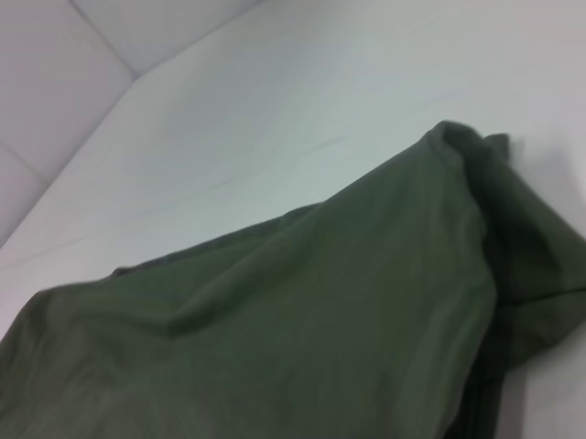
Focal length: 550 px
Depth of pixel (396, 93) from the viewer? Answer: 49.2cm
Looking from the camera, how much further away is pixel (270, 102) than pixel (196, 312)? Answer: 27.1cm
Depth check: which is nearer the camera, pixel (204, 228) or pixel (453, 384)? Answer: pixel (453, 384)
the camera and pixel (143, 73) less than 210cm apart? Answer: yes
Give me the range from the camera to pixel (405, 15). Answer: 61.0cm
